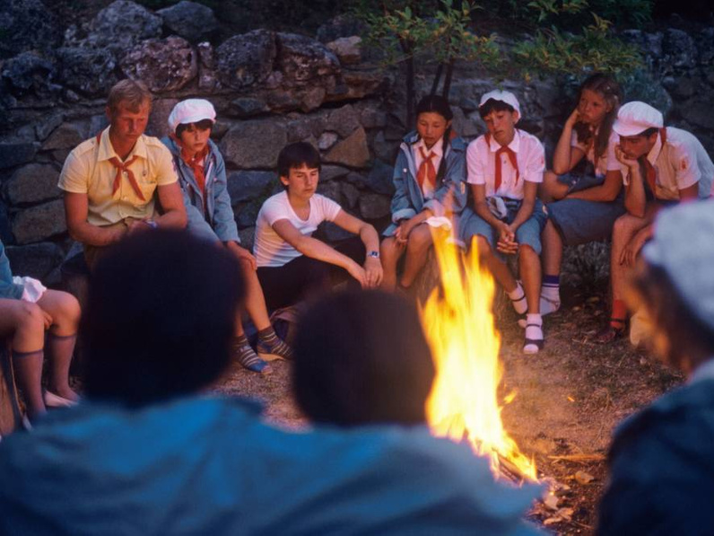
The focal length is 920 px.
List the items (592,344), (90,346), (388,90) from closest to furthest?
(90,346), (592,344), (388,90)

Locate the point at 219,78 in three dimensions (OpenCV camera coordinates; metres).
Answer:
(-0.95, -1.31, 6.33)

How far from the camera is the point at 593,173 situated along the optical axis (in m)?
6.18

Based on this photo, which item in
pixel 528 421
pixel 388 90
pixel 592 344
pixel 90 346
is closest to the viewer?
pixel 90 346

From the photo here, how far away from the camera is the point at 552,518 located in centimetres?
375

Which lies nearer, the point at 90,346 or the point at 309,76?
the point at 90,346

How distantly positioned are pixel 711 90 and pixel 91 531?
7.59m

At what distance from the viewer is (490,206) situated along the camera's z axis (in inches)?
237

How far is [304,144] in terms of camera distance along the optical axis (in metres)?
5.74

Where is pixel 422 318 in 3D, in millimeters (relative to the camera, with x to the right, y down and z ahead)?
(130, 100, 1833)

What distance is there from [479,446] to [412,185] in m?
2.50

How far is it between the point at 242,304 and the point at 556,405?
3.44m

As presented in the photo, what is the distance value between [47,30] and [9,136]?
1082 millimetres

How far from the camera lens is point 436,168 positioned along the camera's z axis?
6.17m

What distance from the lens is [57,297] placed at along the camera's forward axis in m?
4.55

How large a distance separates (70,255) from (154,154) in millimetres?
928

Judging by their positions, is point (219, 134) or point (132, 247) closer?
point (132, 247)

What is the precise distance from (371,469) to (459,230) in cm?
468

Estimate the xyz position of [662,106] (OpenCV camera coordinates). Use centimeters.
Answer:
(236, -125, 713)

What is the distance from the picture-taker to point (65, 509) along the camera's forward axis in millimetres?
1447

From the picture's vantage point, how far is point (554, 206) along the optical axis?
6.07 meters

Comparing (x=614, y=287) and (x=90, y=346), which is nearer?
(x=90, y=346)

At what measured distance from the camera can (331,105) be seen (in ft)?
22.0
